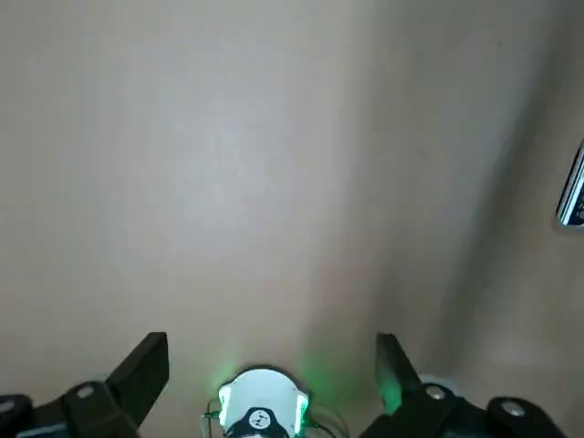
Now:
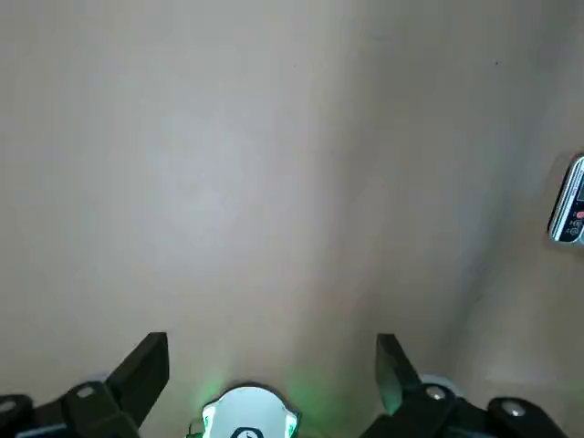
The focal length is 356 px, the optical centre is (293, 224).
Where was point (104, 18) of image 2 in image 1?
[105, 21]
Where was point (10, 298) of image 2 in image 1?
[37, 290]
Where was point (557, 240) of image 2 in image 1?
[566, 224]
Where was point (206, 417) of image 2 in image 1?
[222, 397]
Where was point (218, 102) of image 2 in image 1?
[219, 99]
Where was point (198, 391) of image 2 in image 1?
[213, 372]
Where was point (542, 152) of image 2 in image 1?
[549, 137]
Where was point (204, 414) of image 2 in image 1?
[221, 394]
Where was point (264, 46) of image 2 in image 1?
[261, 41]
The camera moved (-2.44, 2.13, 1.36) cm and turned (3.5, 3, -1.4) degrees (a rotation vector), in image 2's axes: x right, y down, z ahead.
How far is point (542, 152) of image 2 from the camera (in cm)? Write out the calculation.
Same point in image 1: (549, 137)
Lens distortion: small
With the camera's turn undone = (549, 137) rotated by (-3.5, -3, 1.4) degrees = (521, 168)
Shift in x = 521 − 542 = -21 px
Pixels from centre = 521 − 293 = 228 px
Depth = (focal length × move right − pixels from centre × move ahead) ÷ shift = (356 × (-2.44) − 228 × 1.36) ÷ (-21) = (-868.64 − 310.08) ÷ (-21) = -1178.72 ÷ (-21) = 56.1 cm
